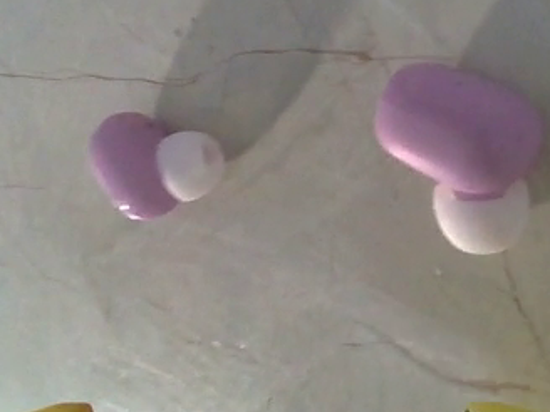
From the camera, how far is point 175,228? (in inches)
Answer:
It's roughly 5.3 inches from the lens.
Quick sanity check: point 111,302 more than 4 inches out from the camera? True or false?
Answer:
true
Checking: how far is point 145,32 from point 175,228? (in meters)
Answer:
They're about 0.040 meters apart.
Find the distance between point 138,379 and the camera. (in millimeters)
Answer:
153 millimeters from the camera.
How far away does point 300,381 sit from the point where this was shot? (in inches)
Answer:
Roughly 4.9 inches.
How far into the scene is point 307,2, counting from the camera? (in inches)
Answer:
4.2 inches from the camera.
